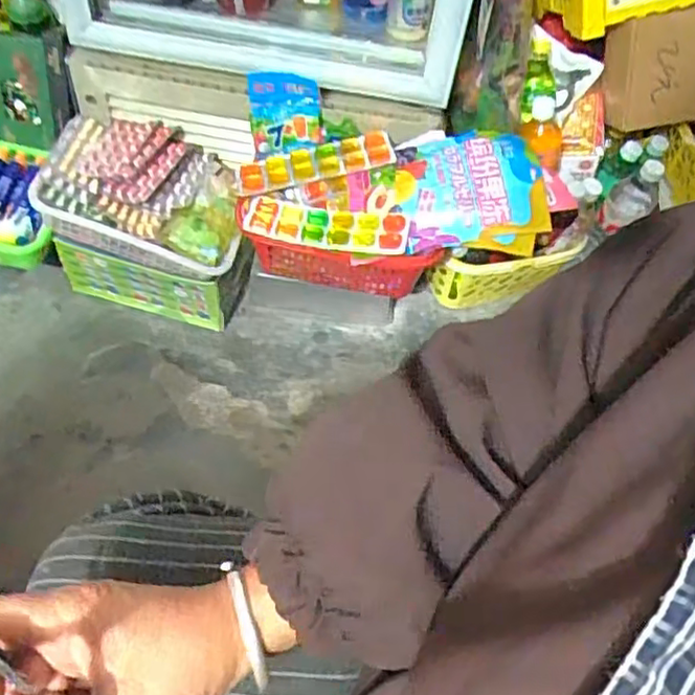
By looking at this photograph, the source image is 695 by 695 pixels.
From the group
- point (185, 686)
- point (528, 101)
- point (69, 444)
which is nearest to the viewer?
point (185, 686)

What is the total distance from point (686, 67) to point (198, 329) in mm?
774

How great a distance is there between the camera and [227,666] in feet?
1.001

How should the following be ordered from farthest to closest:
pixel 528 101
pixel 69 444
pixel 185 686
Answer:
1. pixel 528 101
2. pixel 69 444
3. pixel 185 686

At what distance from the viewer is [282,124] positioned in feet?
2.978

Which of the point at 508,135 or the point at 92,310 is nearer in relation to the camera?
the point at 508,135

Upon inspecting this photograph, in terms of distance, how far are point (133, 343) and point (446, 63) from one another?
56.1 centimetres

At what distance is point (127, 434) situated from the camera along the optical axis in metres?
0.883

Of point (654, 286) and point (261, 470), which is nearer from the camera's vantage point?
point (654, 286)

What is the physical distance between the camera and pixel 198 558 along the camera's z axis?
400mm

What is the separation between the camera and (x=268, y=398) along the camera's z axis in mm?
970

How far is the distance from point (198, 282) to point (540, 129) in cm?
49.3

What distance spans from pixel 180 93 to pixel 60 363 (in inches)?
15.67

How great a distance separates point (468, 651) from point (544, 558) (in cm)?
4.2

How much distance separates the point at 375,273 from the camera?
90.6cm

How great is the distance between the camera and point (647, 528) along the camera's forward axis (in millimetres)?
199

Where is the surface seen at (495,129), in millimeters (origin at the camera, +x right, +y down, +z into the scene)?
(190, -281, 893)

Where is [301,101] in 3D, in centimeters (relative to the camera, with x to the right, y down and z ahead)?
(-5.9, -32.1, 90.3)

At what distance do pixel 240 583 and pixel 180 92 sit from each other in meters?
0.784

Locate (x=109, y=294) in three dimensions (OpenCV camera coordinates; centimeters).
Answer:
(-34.5, -7.7, 100.6)

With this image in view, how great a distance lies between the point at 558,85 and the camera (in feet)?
3.246

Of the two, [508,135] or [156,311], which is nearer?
[508,135]

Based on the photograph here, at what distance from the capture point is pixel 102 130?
955mm
